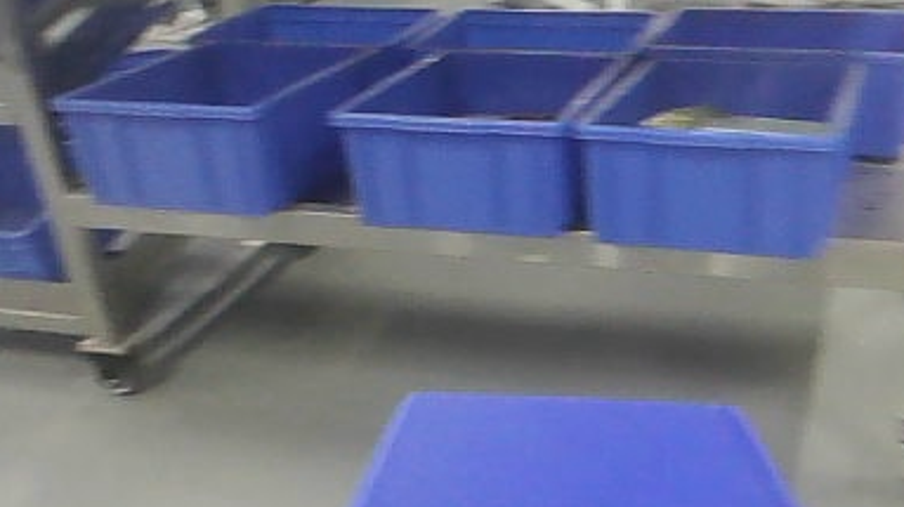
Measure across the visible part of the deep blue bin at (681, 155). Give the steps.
Actual size ≈ 36.5 cm
Opposite edges: (584, 155), (848, 155)
Size in pixels = 848 - 584 = 264 px
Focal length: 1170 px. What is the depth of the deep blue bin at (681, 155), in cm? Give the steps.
Depth = focal length × actual size / size in pixels = 1170 × 36.5 / 264 = 161.8 cm
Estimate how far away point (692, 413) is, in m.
0.135
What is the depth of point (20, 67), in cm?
188.5
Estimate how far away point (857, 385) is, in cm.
209.0
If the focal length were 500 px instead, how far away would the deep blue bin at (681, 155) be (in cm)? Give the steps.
Depth = focal length × actual size / size in pixels = 500 × 36.5 / 264 = 69.1 cm
